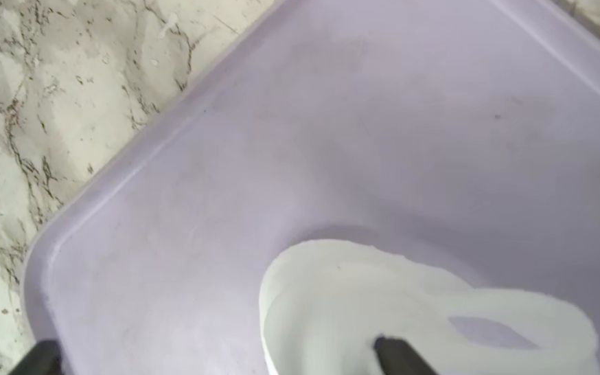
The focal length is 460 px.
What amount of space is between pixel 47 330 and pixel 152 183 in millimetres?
91

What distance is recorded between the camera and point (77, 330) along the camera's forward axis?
23.3 centimetres

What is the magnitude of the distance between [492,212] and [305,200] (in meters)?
0.072

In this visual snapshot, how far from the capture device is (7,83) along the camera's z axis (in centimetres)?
26.0

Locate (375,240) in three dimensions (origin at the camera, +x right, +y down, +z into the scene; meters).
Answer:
(0.029, 0.019, 0.207)

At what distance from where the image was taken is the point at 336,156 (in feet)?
0.697

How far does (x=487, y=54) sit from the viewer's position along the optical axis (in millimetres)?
202

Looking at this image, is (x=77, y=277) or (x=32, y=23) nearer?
(x=77, y=277)

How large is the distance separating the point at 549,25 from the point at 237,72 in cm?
13.0

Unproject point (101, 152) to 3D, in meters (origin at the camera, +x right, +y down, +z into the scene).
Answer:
(-0.110, -0.017, 0.242)

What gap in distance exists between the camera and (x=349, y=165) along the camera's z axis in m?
0.211

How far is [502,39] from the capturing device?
0.201 meters

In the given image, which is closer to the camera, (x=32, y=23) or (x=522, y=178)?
(x=522, y=178)

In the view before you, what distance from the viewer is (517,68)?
200 millimetres

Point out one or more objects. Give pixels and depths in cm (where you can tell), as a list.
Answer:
- purple mat (473,99): 20.3 cm
- dough (329,305)

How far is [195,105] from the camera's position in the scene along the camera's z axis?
8.92 inches

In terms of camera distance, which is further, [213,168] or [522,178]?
[213,168]

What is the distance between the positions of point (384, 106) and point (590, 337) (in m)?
0.102
